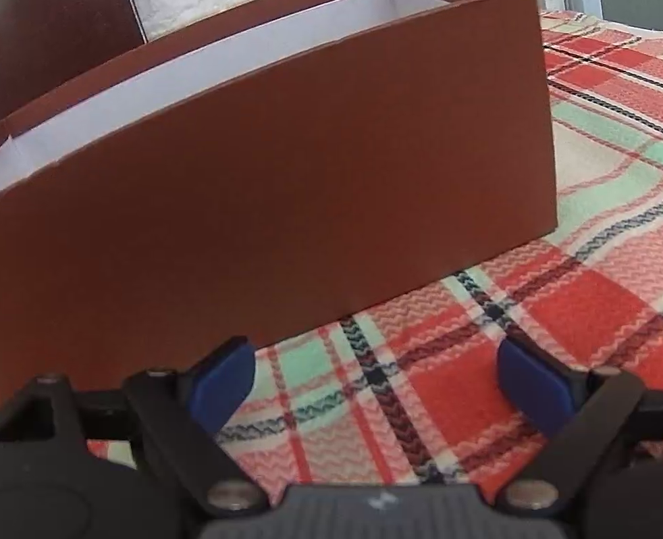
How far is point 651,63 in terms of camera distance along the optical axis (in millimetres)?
270

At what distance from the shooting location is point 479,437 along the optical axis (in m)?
0.127

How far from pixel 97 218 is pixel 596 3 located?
63.3 cm

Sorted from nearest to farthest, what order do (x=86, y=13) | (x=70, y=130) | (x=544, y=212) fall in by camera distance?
(x=544, y=212), (x=70, y=130), (x=86, y=13)

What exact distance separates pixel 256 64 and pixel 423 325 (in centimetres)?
19.6

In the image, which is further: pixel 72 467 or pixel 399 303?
pixel 399 303

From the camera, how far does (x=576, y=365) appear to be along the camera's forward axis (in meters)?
0.133

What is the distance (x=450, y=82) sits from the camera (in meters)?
0.142

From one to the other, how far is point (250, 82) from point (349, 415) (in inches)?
3.99

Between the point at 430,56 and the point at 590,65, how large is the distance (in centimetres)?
23.1

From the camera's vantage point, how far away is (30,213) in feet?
0.446

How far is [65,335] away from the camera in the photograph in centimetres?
16.7

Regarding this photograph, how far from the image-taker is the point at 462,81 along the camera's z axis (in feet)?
0.467

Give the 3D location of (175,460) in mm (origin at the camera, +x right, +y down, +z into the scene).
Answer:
(-23, 28, 67)

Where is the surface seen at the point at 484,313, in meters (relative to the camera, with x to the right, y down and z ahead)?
(0.052, 0.016, 0.167)

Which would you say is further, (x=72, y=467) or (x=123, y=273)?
(x=123, y=273)

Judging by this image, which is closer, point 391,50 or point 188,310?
point 391,50

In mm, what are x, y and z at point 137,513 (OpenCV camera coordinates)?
(-25, 31, 54)

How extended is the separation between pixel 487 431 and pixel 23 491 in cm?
11.2

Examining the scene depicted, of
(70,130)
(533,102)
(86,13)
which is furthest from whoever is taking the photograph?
(86,13)

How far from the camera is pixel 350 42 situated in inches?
5.03

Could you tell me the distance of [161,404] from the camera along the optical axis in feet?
0.278

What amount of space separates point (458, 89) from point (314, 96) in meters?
0.045
